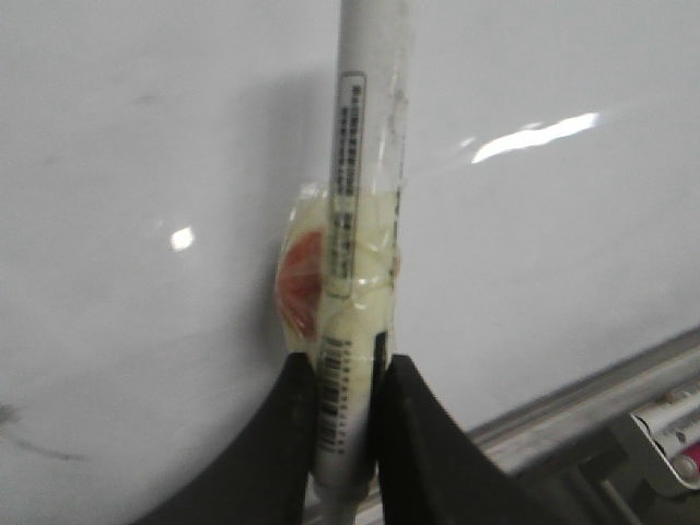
> Work out how far pixel (666, 298) is from the camera's viewpoint.
19.4 cm
> Work out how far the marker at pixel (360, 218) is from the camera's viewpoint.
9.0 cm
> Work out how far pixel (513, 421) is from the camera's viewpoint.
17.4 cm
